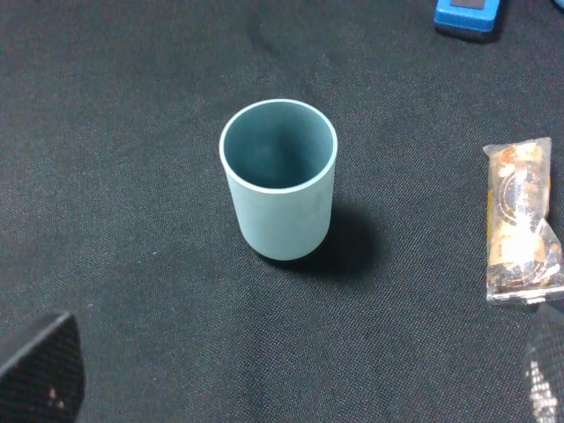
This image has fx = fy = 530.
Depth-wise, which is further back, the spot at pixel (290, 58) or the spot at pixel (274, 174)?
1. the spot at pixel (290, 58)
2. the spot at pixel (274, 174)
1.
Compare the depth of the spot at pixel (284, 396) and the spot at pixel (70, 209). Which is farther?
1. the spot at pixel (70, 209)
2. the spot at pixel (284, 396)
1.
Give an estimate of the distance between the spot at pixel (307, 305) and the spot at pixel (290, 58).
1. 24 centimeters
2. 12 centimeters
3. 99 centimeters
4. 49 centimeters
1.
How much is the distance from the spot at pixel (99, 241) to the spot at pixel (274, 174)?
1. 7 centimeters
2. 27 centimeters
3. 14 centimeters
4. 4 centimeters
3.
What's the distance from my viewpoint to the spot at pixel (307, 305)?
1. 76 centimeters
2. 18 centimeters
3. 157 centimeters
4. 37 centimeters
4.
